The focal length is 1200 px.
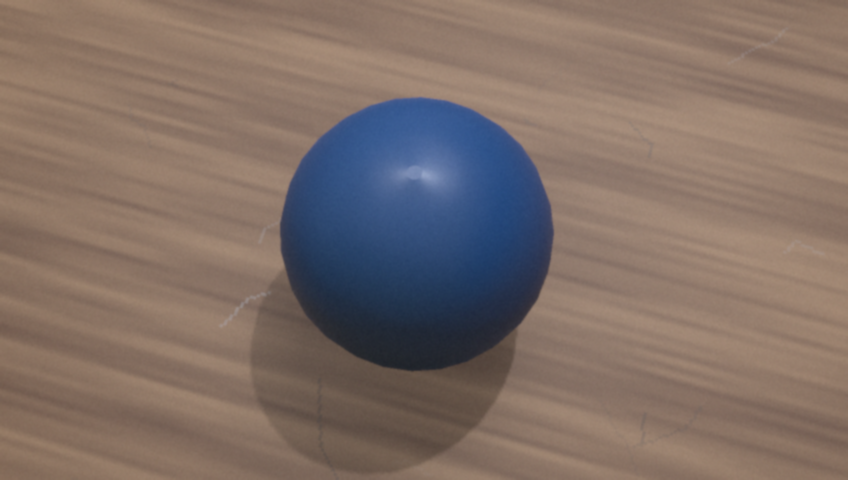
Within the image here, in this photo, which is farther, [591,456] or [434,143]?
[591,456]

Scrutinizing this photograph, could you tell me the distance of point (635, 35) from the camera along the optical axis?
30.4 cm

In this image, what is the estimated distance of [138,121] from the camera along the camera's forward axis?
0.295 meters

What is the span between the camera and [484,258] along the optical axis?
0.226m

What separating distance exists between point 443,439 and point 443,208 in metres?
0.063

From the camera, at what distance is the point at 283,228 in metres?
0.242

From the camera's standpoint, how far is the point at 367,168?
22.7 centimetres

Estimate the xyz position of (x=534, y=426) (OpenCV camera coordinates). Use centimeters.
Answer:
(2.4, 4.1, 26.3)

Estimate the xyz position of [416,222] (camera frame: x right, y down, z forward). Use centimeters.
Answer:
(-0.1, -0.3, 22.3)

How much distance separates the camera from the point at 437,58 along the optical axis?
30.1 centimetres

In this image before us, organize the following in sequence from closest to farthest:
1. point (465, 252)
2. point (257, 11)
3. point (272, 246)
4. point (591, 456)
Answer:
point (465, 252) → point (591, 456) → point (272, 246) → point (257, 11)

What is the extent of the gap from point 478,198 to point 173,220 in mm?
91

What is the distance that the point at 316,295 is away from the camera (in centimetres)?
23.4

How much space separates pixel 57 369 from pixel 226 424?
0.134 ft

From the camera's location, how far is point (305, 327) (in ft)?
0.896

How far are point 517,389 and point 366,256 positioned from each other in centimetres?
6.1

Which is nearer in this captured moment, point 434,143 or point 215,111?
point 434,143
